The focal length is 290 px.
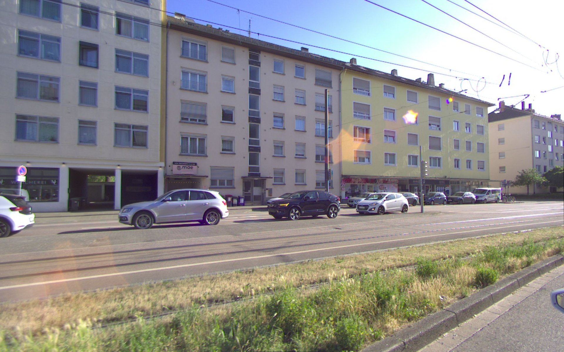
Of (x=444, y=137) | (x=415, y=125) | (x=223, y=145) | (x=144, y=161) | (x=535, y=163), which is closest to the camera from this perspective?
(x=144, y=161)

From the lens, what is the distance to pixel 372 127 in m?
35.8

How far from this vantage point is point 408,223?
11.8m

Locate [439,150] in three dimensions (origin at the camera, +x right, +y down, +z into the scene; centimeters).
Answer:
(2257, -395, 4209)

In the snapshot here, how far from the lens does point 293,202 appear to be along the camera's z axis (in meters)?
15.7

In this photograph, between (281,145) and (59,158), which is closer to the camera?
(59,158)

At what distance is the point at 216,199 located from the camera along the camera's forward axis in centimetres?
1322

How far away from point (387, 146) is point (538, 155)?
139 ft

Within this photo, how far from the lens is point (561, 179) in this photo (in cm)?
5131

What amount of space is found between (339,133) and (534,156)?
48.3m

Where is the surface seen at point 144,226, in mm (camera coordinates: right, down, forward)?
(-4866, 1641, 10095)

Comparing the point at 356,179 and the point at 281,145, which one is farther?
the point at 356,179

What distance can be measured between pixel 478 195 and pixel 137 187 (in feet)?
138

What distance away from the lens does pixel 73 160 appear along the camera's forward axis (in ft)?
70.0

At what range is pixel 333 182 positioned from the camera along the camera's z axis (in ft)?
108

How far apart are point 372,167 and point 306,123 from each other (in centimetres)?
1060

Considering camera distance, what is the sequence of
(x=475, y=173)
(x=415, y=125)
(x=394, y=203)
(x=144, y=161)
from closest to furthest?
1. (x=394, y=203)
2. (x=144, y=161)
3. (x=415, y=125)
4. (x=475, y=173)

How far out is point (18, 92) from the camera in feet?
64.2

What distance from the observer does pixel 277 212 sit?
16.6 m

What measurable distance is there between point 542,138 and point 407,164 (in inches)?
1615

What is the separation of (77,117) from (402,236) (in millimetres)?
23460

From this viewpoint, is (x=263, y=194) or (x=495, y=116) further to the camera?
(x=495, y=116)

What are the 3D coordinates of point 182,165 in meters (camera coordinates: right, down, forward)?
(-8.75, -1.07, 24.93)
